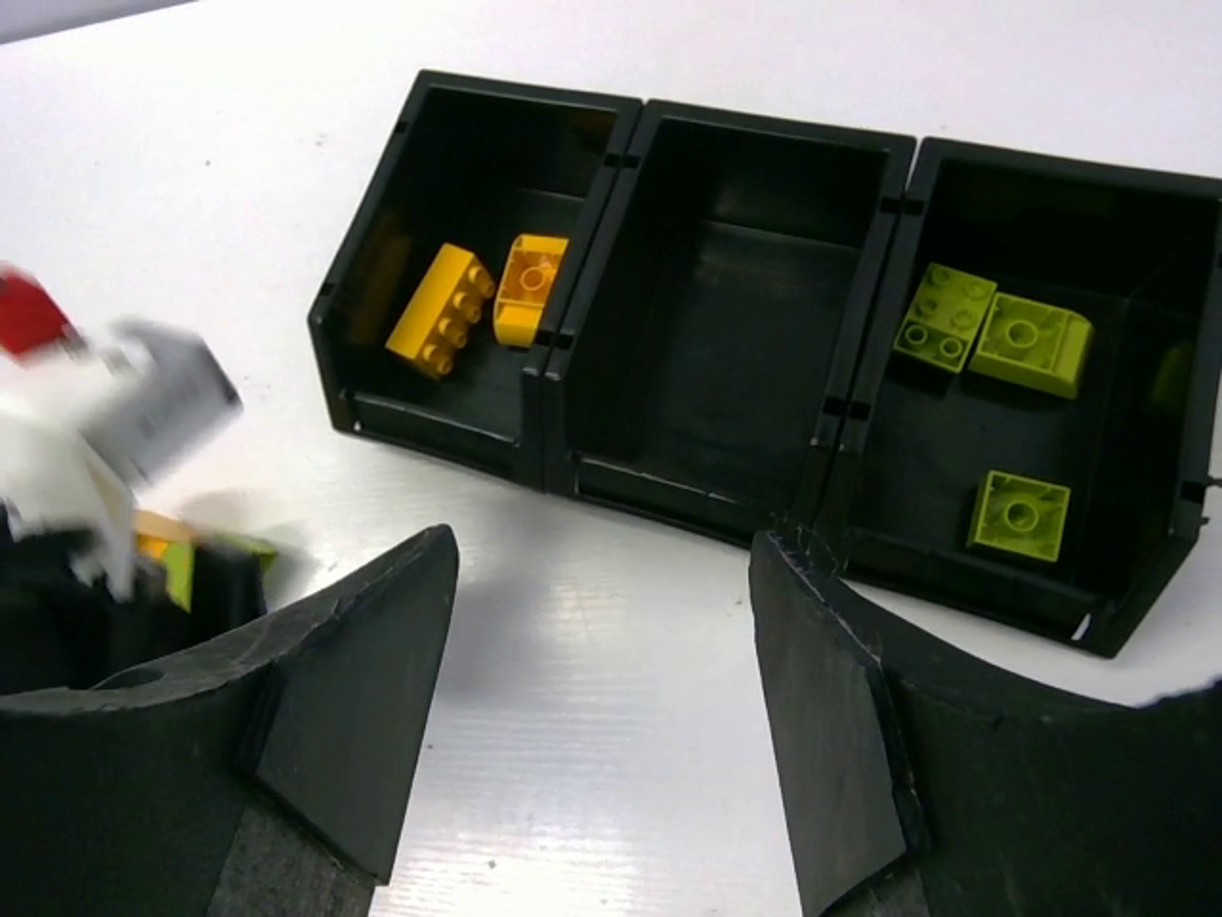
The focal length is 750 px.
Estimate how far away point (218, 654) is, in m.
0.09
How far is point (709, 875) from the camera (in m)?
0.32
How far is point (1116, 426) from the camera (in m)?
0.32
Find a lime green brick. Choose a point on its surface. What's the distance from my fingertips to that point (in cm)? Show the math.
Where the fingertips would meet: at (599, 547), depth ≈ 14.9 cm
Lime green brick: at (944, 319), depth ≈ 33.9 cm
Forward = object depth − fingertip depth = 33.9 − 14.9 = 19.0 cm
Right of the fingertips ≈ 15.0 cm
Down from the fingertips ≈ -7.9 cm
Distance = √(forward² + right² + down²) = √(19.0² + 15.0² + (-7.9)²) = 25.5 cm
